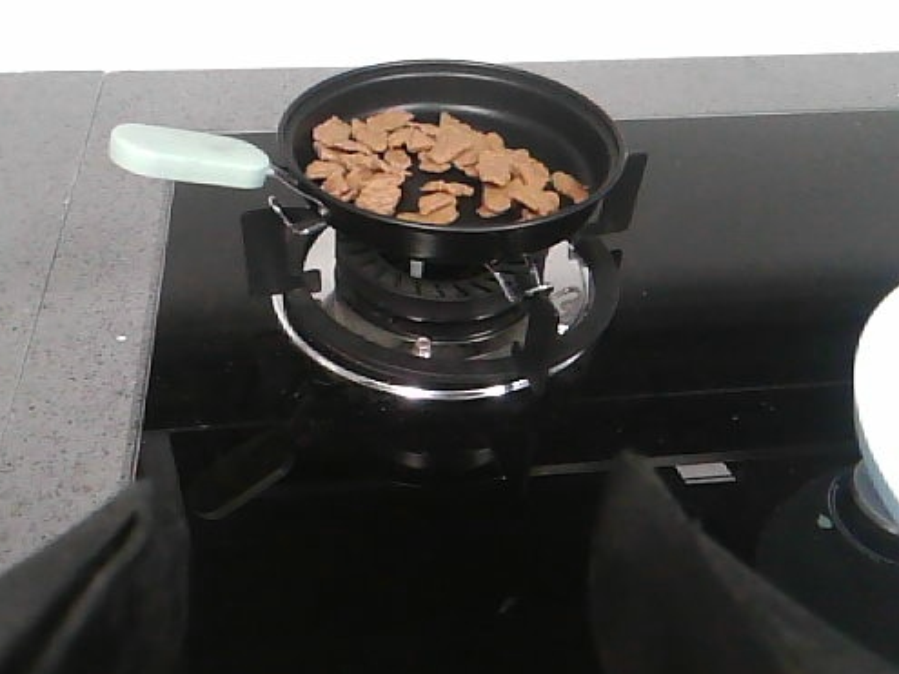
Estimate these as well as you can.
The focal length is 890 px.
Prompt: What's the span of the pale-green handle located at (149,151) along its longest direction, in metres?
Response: 0.061

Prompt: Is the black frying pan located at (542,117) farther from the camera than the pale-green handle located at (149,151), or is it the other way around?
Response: black frying pan

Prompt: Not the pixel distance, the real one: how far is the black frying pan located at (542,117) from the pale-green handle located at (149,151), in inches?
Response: 8.3

